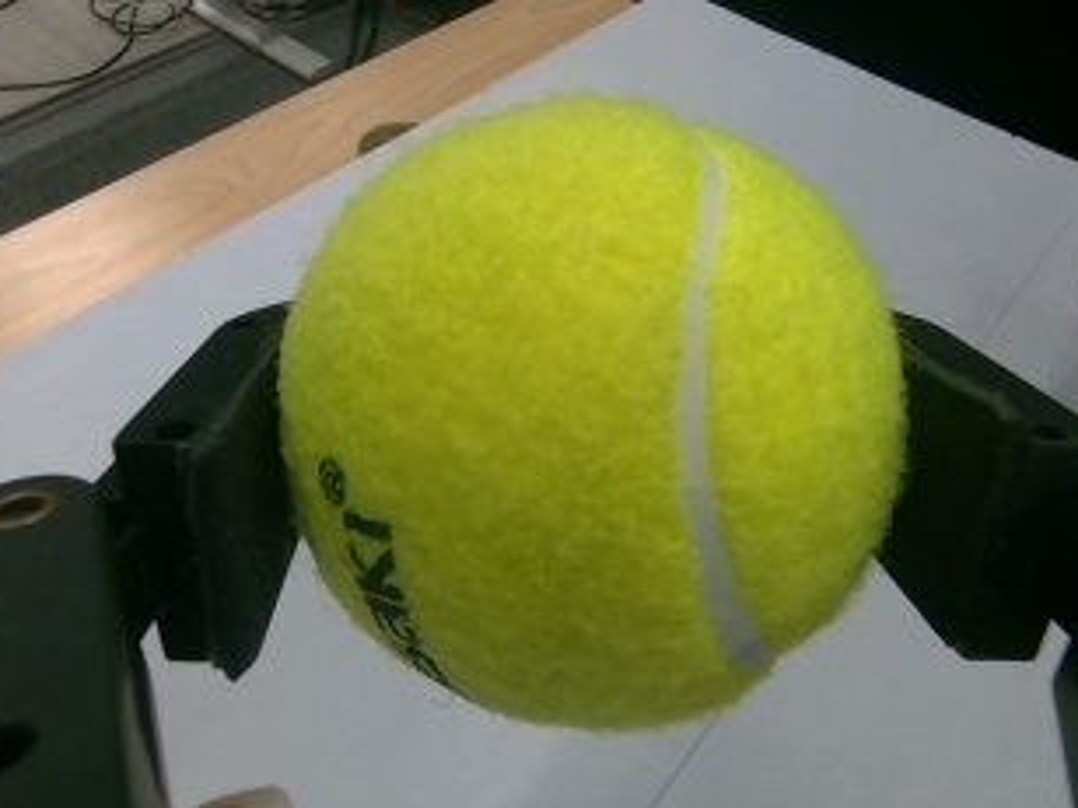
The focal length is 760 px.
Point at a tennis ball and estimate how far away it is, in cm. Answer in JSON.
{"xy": [589, 372], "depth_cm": 5.0}
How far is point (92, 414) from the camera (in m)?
0.30
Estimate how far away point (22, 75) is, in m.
1.72
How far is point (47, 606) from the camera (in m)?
0.06
